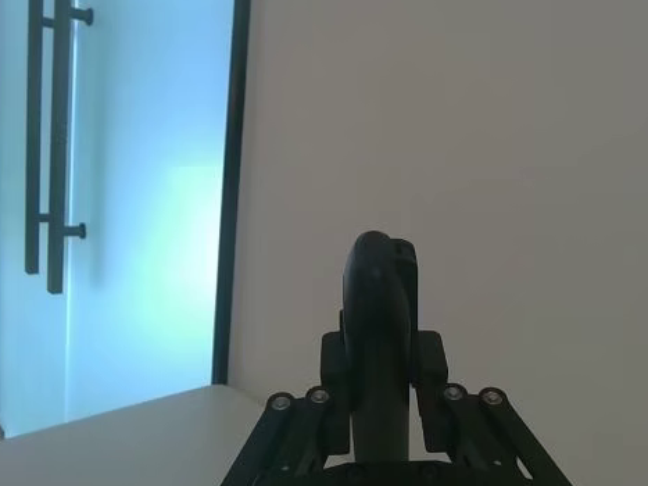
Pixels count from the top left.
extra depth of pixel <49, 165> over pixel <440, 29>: 82 centimeters.
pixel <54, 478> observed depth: 55 centimeters.
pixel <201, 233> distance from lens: 91 centimeters.
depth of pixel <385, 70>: 59 centimeters.
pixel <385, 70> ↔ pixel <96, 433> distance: 52 centimeters.
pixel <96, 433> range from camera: 63 centimeters.
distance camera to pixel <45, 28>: 129 centimeters.
